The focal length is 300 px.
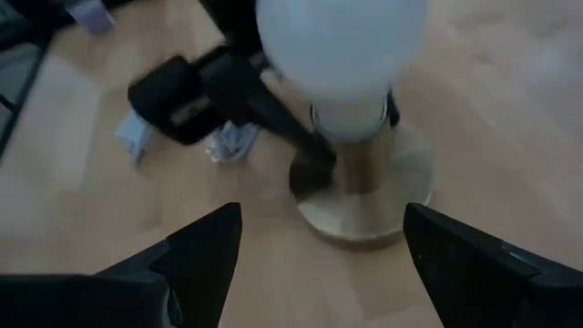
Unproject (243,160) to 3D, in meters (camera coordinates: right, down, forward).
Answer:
(-0.042, -0.005, 0.247)

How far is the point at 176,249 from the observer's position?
0.07 m

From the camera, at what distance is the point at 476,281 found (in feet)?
0.23

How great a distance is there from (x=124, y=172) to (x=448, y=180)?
0.889 feet

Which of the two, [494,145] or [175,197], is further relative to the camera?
[175,197]

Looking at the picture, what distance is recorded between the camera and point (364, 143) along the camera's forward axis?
0.515 ft

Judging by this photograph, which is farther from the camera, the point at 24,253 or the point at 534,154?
the point at 24,253

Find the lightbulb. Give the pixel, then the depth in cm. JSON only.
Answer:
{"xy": [342, 55], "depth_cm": 10.5}

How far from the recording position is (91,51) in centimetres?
41.8

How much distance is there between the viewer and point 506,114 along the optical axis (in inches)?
8.42

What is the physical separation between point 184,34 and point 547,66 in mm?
383

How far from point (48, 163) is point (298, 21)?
33.5 cm

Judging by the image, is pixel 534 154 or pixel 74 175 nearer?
pixel 534 154

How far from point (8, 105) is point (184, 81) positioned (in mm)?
389

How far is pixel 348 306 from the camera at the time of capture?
0.17 m

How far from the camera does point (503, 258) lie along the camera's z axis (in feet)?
0.21

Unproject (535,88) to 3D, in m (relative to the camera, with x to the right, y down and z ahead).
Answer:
(0.180, -0.058, 0.220)

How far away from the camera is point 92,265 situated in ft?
0.75
